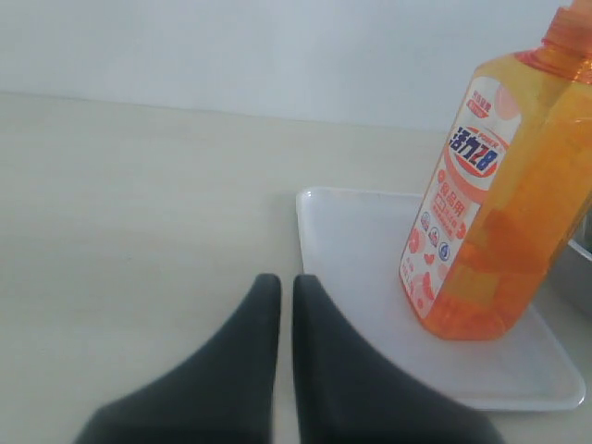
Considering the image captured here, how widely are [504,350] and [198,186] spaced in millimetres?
329

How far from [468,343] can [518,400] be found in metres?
0.052

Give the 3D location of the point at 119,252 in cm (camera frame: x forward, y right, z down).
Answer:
(39.3, -15.0, 4.4)

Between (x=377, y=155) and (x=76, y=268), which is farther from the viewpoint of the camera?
(x=377, y=155)

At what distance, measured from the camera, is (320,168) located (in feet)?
1.860

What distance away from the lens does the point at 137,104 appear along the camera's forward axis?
64.8cm

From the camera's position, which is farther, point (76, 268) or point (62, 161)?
point (62, 161)

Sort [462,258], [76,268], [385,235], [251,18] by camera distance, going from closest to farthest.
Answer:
[462,258] → [76,268] → [385,235] → [251,18]

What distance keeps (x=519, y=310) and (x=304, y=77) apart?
1.376ft

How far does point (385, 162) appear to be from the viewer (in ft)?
1.983

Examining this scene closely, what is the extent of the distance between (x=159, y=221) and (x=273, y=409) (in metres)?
0.216

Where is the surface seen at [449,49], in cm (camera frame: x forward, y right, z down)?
(63.6, 21.5, -21.0)

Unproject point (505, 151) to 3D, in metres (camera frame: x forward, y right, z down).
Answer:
(0.274, 0.126, -0.030)

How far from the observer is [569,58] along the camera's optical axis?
26.7cm

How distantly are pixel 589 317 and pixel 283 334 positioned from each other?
38.0 cm

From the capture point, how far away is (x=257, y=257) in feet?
1.347

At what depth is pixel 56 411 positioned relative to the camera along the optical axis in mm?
273

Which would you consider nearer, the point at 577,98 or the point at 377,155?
the point at 577,98

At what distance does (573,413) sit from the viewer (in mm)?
317

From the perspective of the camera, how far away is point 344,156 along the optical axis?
602 mm

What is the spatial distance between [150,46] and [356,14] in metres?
0.274

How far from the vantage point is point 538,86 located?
27.0 cm

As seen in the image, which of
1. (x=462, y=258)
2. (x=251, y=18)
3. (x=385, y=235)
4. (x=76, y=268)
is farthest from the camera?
(x=251, y=18)
